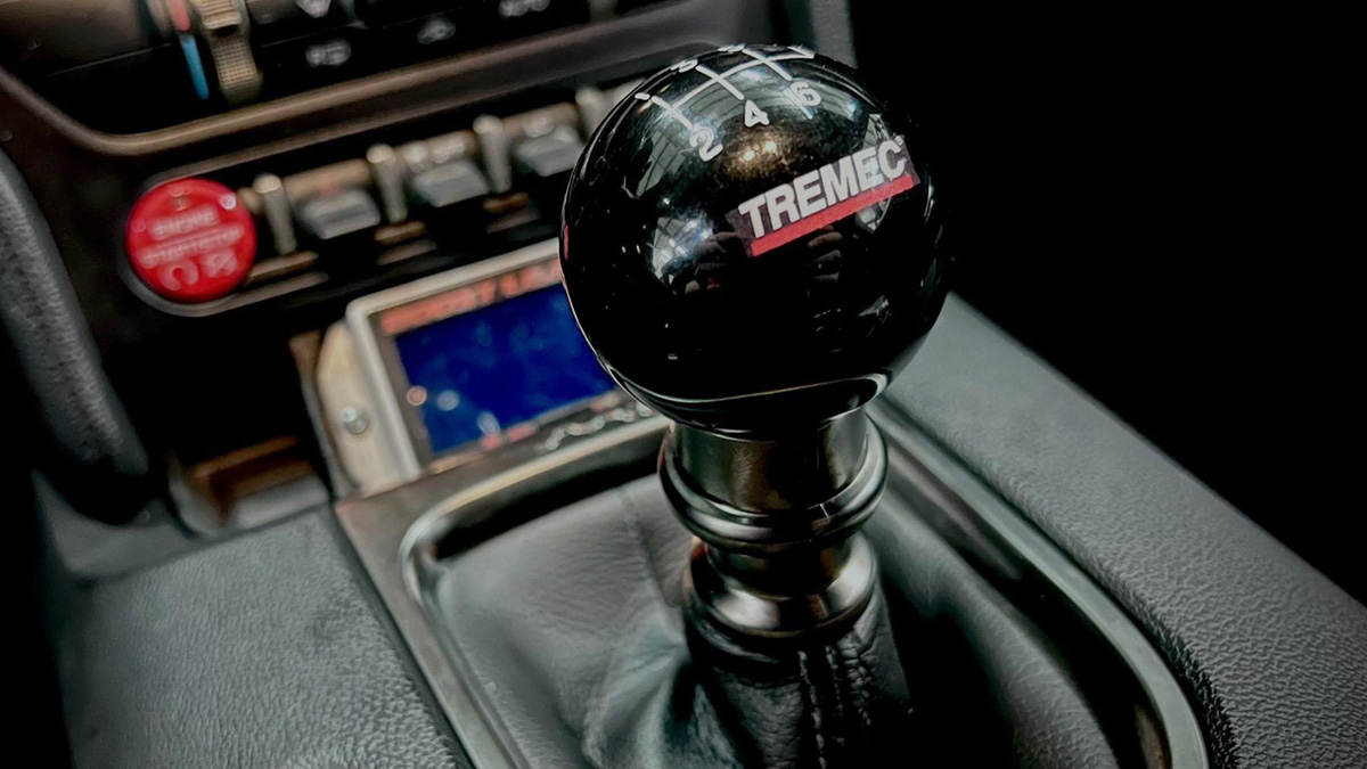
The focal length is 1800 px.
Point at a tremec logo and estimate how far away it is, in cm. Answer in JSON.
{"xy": [825, 196], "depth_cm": 22.6}
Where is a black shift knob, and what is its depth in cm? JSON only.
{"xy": [752, 239], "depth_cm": 22.4}
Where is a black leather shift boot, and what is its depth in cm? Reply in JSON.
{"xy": [712, 702], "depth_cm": 28.1}
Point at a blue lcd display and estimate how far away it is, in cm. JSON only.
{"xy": [498, 367], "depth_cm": 35.0}
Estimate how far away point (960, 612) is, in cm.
28.9
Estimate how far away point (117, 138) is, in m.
0.315
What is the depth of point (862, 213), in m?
0.229
